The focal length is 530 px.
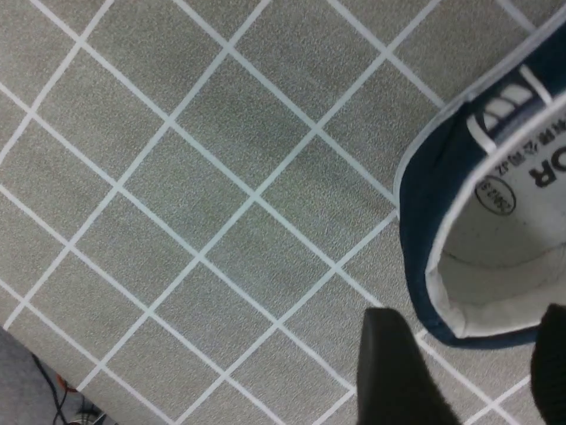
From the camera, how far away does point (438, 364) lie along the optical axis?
0.240m

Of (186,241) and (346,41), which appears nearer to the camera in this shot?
(346,41)

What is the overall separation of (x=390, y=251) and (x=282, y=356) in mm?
72

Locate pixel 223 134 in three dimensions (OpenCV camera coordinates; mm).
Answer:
(-25, -33, 224)

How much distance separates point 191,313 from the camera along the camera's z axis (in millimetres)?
249

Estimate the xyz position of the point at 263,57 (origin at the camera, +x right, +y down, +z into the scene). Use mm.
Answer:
(-8, -62, 213)

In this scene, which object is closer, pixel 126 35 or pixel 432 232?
pixel 432 232

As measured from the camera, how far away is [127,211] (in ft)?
0.780

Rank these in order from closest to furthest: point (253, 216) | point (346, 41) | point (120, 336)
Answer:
1. point (346, 41)
2. point (253, 216)
3. point (120, 336)

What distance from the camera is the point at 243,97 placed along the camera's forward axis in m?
0.218

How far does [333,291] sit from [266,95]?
90 millimetres

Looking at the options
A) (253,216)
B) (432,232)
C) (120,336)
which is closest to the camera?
(432,232)

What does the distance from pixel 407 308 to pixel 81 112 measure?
165 mm

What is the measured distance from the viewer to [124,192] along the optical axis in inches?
9.27

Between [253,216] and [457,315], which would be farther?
[253,216]

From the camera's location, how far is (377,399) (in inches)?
3.39

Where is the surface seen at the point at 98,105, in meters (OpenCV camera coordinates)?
(-0.079, -0.046, 0.226)

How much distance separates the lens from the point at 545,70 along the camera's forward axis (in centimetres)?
13.7

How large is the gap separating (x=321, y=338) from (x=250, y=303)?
0.036 m

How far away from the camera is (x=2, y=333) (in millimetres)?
265

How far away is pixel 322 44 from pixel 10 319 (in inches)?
7.82

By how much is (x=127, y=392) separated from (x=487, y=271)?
0.180m

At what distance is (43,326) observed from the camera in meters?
0.260
